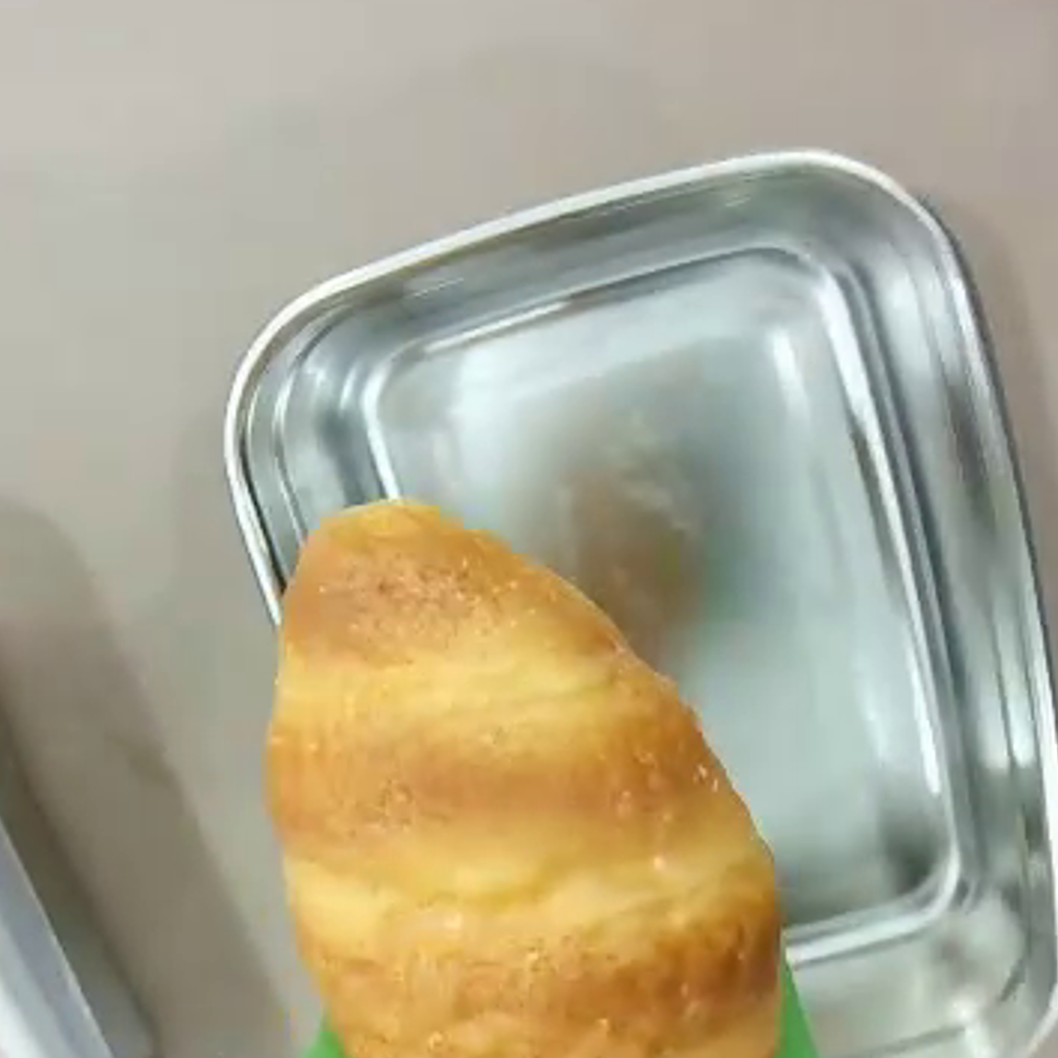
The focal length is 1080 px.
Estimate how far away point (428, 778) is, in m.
0.10
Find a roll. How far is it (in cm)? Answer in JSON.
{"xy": [515, 886], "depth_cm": 9.9}
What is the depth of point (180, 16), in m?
0.20
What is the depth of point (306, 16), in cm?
19.8
